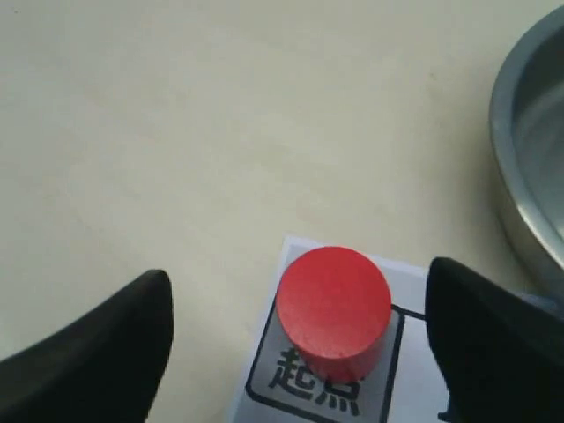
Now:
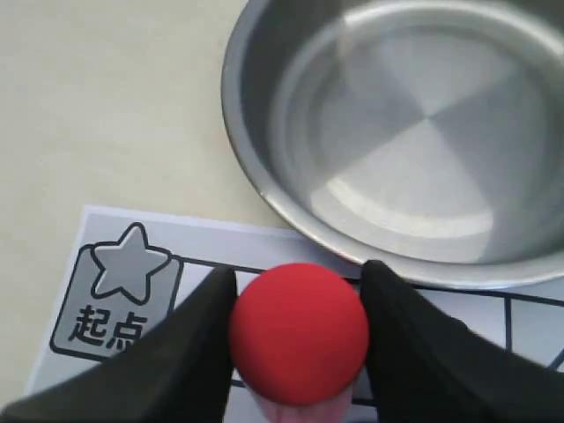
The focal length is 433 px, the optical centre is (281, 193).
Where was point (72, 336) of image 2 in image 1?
[274, 382]
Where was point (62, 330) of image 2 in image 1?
[260, 374]
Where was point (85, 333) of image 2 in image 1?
[289, 381]
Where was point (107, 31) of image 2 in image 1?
[298, 52]
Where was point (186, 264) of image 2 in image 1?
[407, 318]
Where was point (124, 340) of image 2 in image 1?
[338, 398]
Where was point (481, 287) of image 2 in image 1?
out of view
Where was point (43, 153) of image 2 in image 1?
[233, 170]
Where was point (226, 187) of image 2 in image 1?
[449, 235]
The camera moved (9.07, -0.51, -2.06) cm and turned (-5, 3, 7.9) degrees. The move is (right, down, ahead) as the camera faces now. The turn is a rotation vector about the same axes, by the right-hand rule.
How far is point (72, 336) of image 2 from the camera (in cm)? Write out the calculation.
Match in image 1: (274, 382)
Lens distortion: small
Without the rotation = (274, 382) rotated by (5, -3, -7.9) degrees = (275, 340)
Parallax in x = 275 - 72 = 203 px
Pixels from centre = 275 - 281 = -6 px
Depth = (focal length * move right - pixels from centre * move ahead) / parallax = (433 * 9.07 - (-6) * (-2.06)) / 203 = (3927.31 - 12.36) / 203 = 3914.95 / 203 = 19.3 cm
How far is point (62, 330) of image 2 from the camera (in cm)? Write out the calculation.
Match in image 1: (260, 374)
Lens distortion: small
Without the rotation = (260, 374) rotated by (5, -3, -7.9) degrees = (260, 334)
Parallax in x = 260 - 62 = 198 px
Pixels from centre = 260 - 281 = -21 px
Depth = (focal length * move right - pixels from centre * move ahead) / parallax = (433 * 9.07 - (-21) * (-2.06)) / 198 = (3927.31 - 43.26) / 198 = 3884.05 / 198 = 19.6 cm
